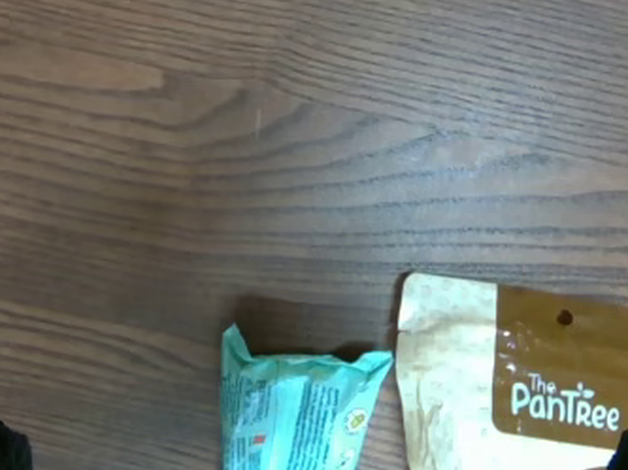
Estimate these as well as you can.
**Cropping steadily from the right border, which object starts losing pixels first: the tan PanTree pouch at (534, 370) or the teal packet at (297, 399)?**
the tan PanTree pouch

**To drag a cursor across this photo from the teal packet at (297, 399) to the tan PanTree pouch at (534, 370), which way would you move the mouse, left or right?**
right

